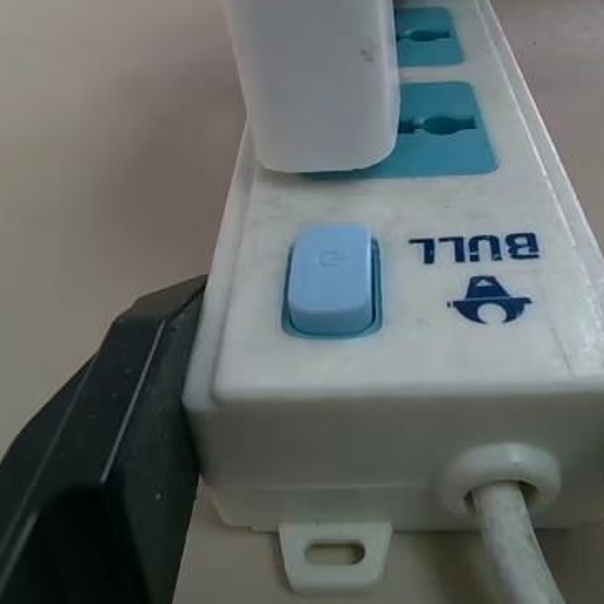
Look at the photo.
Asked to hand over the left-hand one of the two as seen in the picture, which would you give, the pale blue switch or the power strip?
the pale blue switch
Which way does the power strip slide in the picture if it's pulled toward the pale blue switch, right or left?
left
